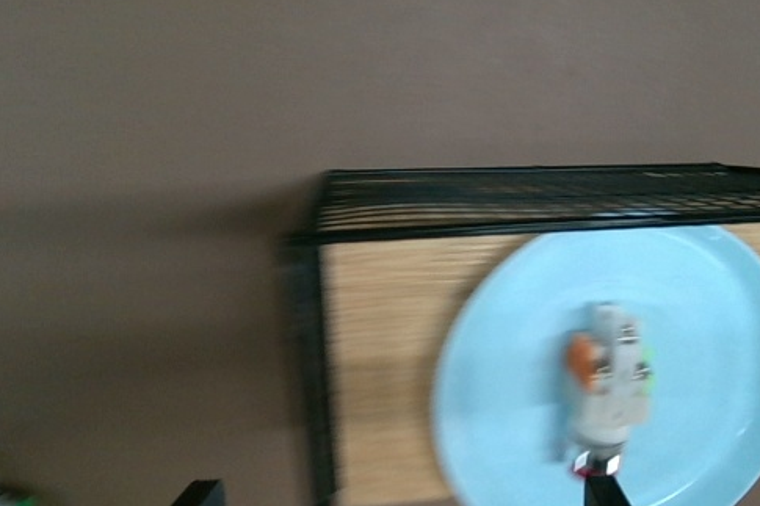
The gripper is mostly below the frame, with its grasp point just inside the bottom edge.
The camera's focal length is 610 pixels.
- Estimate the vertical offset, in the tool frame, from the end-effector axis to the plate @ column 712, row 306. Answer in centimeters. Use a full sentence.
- In the gripper's frame, the vertical correction needed to align with the plate @ column 712, row 306 is 2.7 cm up.
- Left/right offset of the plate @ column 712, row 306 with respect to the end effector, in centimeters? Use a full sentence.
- Measured sideways from the fingers, the position of the plate @ column 712, row 306 is 14.4 cm right.
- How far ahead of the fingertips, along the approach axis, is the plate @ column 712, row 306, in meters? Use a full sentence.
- The fingertips would draw level with the plate @ column 712, row 306 after a forward move of 0.145 m.
